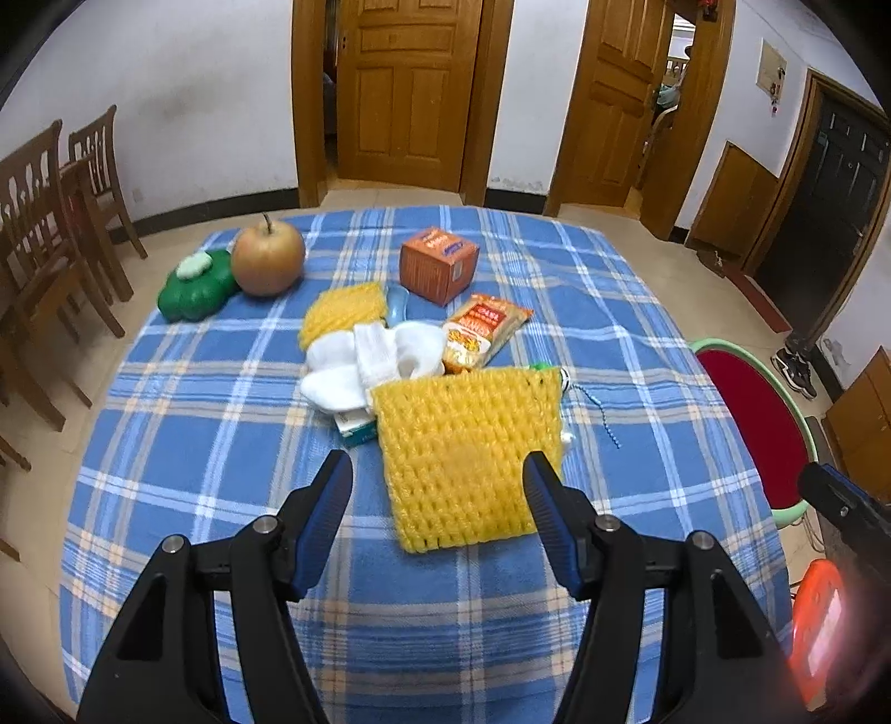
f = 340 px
> For this image, determine the depth of the orange snack packet. Roughly is fine. Answer in a sentence.
I'd say 234 mm.
> For this image, determine the depth of the white tissue. Roughly is fine. Answer in a sentence.
I'd say 165 mm.
> For this image, determine the depth of the table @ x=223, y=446. Roughly is fine. Answer in a sentence.
I'd say 180 mm.
> For this image, determine the depth of the apple. Roughly is fine. Answer in a sentence.
I'd say 242 mm.
> For this image, determine the depth of the teal carton. Roughly is fine. Answer in a sentence.
I'd say 183 mm.
> For this image, determine the depth of the orange box. Roughly is fine. Answer in a sentence.
I'd say 255 mm.
> What gripper opening do I need for the orange box? Roughly is fine. Tell me briefly.
roughly 64 mm
